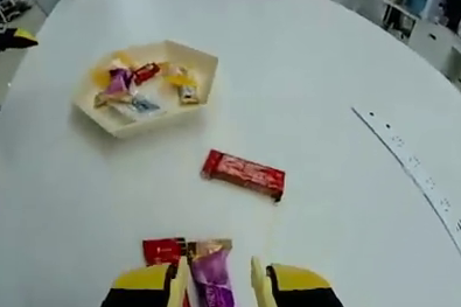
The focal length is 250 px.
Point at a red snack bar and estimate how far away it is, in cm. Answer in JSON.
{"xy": [225, 167], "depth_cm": 25.0}
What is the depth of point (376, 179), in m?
0.27
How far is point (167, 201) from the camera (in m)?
0.23
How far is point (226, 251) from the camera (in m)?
0.20
